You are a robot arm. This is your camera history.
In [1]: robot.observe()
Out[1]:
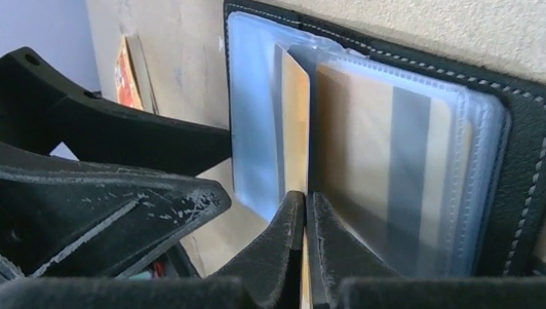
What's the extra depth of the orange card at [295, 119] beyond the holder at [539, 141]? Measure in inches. 2.9 inches
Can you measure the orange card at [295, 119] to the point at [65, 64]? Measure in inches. 22.4 inches
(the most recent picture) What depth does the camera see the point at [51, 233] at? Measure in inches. 7.2 inches
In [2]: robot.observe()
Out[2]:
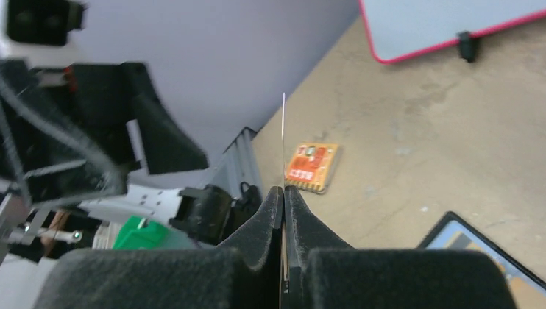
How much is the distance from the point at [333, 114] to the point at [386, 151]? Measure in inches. 6.0 inches
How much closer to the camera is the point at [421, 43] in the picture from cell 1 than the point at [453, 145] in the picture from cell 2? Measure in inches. 9.5 inches
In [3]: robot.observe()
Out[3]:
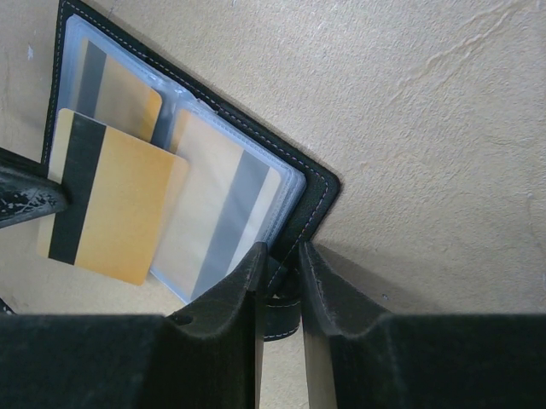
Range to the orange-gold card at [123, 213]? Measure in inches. 6.7 inches
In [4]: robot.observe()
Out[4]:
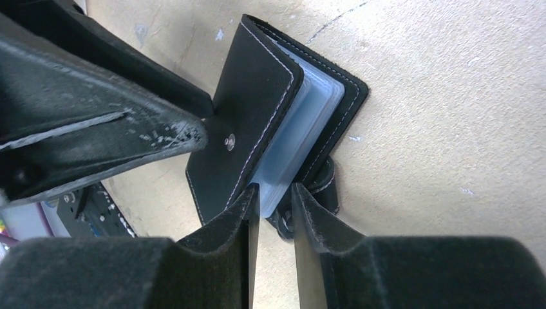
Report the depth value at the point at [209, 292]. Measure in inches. 2.2 inches
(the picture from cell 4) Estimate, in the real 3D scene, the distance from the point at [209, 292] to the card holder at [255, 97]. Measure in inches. 3.7 inches
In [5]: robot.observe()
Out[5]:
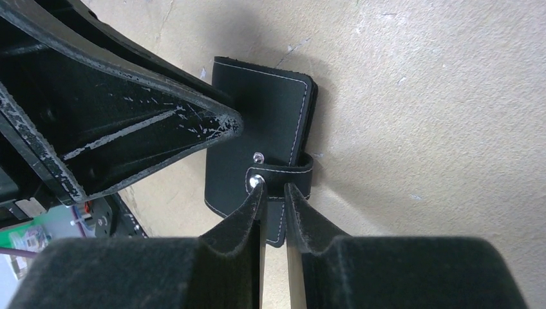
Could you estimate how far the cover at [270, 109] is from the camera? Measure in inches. 6.2 inches
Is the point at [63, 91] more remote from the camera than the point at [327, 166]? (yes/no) no
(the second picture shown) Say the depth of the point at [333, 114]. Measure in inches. 22.0 inches
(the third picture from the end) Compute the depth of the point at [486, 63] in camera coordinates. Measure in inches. 4.1 inches
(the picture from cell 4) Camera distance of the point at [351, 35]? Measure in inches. 5.3 inches
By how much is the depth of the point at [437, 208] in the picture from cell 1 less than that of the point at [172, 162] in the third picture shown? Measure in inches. 1.7 inches
